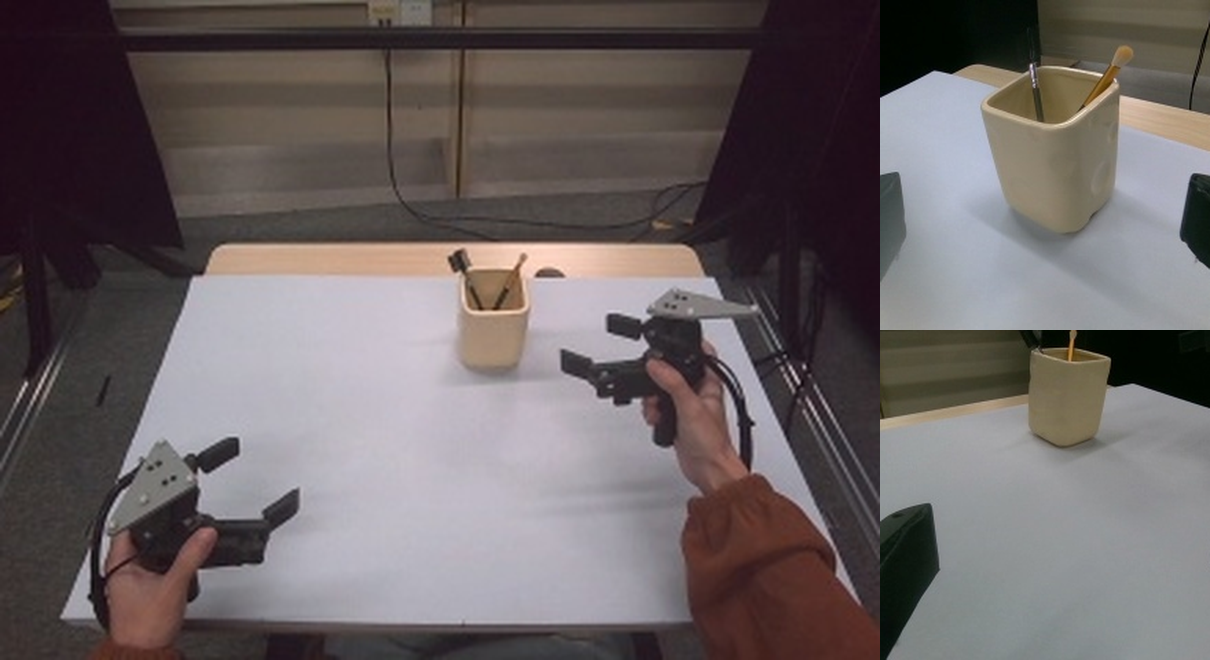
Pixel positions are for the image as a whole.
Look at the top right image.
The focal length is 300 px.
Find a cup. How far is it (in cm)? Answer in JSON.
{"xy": [1055, 158], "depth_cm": 19.2}
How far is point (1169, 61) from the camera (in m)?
1.297
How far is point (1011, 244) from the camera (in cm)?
25.3
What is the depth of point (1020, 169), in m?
0.222
